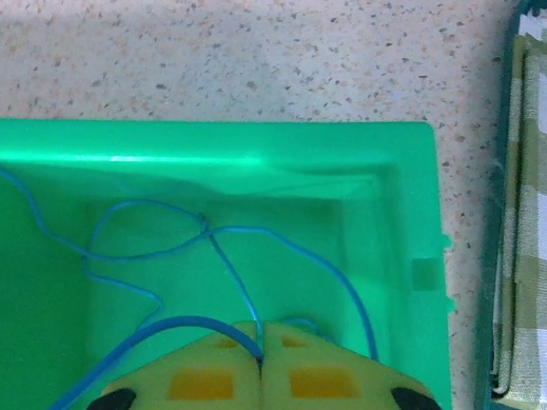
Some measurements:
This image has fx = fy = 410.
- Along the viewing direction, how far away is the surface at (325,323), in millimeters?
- 163 millimeters
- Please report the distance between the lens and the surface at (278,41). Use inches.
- 7.1 inches
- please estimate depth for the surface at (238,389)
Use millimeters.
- 65 millimeters
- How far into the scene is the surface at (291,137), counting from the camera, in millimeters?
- 94 millimeters
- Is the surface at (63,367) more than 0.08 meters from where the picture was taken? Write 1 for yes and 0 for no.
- 1
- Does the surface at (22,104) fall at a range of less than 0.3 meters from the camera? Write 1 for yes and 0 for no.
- 1
